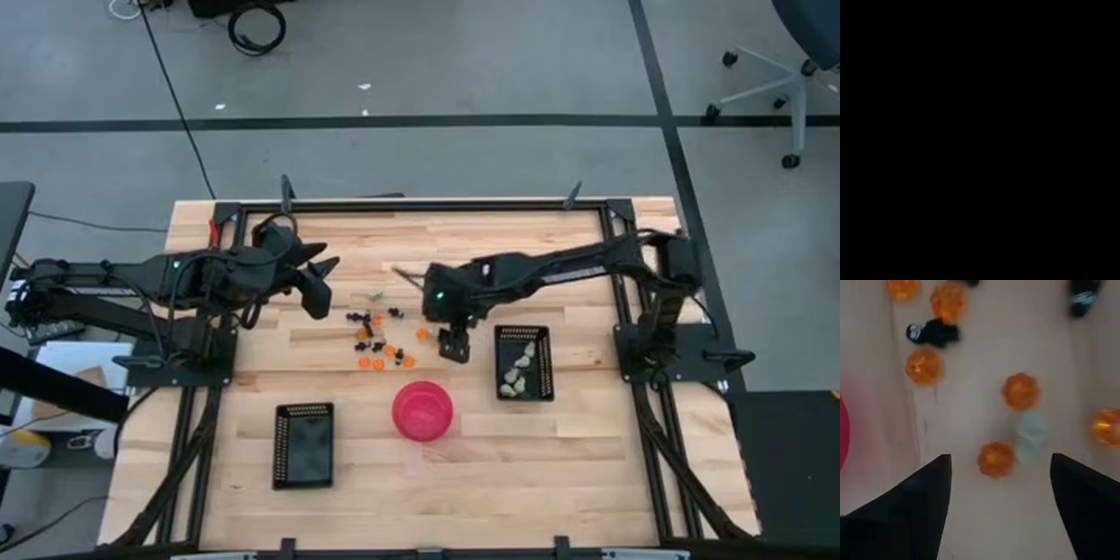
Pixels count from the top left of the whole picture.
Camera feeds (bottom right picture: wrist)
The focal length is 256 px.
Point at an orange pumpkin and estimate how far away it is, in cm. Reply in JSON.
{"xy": [996, 458], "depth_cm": 16.6}
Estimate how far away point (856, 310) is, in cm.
18.7
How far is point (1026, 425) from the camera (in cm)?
16.5
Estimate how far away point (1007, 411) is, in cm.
16.8
